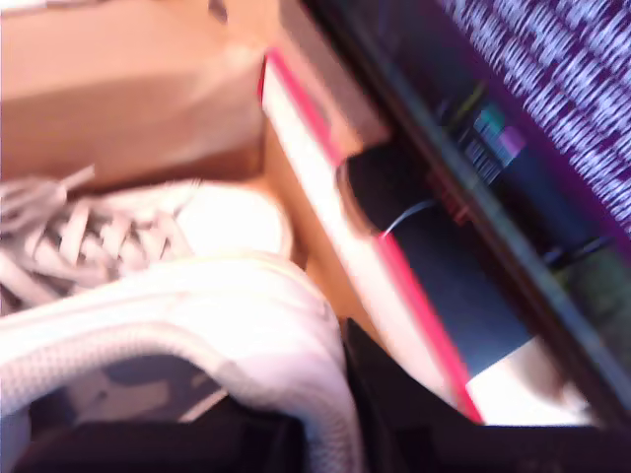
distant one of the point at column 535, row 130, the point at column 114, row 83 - the point at column 114, row 83
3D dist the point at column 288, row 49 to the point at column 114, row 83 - 9 cm
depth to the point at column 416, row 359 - 20 cm
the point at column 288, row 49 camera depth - 26 cm
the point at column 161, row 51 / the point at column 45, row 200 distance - 10 cm
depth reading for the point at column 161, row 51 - 24 cm
